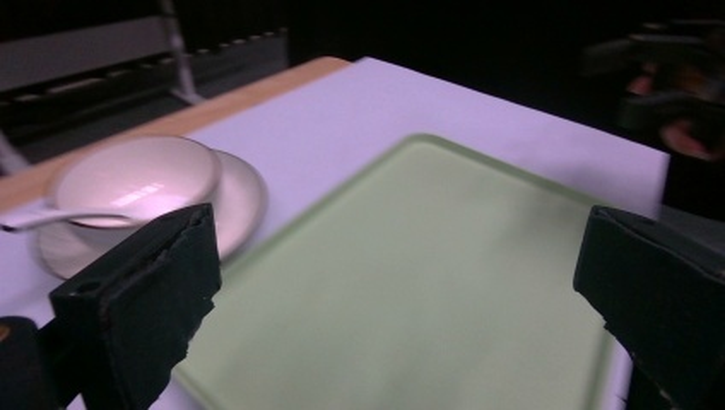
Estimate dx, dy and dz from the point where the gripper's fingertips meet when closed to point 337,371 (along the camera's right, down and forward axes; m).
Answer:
(-0.026, 0.103, 0.133)

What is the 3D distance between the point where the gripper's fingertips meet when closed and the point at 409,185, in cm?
30.0

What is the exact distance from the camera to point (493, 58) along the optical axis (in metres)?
1.019

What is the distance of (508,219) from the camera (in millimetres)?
377

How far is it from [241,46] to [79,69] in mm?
1178

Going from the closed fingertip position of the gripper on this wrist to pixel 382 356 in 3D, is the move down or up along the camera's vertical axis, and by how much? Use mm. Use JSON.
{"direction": "down", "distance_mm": 97}

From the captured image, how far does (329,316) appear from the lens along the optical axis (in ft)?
0.913

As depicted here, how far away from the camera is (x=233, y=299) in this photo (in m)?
0.283

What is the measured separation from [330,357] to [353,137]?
11.84 inches

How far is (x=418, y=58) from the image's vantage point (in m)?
1.199

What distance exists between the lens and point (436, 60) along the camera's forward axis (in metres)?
1.150

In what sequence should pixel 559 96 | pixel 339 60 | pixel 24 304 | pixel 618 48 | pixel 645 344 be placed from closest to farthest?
pixel 645 344 → pixel 24 304 → pixel 618 48 → pixel 339 60 → pixel 559 96

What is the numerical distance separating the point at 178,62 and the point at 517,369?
196.9cm

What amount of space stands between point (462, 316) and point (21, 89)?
2288mm

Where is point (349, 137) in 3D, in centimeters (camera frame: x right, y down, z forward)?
(-1.7, -8.9, 48.4)

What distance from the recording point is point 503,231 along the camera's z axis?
0.363 m

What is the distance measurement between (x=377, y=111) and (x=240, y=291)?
1.142ft

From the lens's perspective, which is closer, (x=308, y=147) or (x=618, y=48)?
(x=618, y=48)

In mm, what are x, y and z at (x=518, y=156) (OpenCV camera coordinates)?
(199, -63, 472)

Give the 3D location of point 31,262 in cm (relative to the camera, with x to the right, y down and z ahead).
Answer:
(-27.1, 4.7, 30.2)

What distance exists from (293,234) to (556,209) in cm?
27.6

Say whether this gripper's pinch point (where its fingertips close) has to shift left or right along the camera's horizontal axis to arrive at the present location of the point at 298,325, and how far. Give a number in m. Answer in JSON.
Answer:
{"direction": "left", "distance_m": 0.056}

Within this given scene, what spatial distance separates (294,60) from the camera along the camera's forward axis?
1.656 meters

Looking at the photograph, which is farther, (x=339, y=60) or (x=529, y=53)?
(x=529, y=53)

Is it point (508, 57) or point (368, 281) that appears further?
point (508, 57)

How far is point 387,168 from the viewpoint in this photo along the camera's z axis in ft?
1.411

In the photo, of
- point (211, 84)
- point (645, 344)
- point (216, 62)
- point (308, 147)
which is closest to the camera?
point (645, 344)
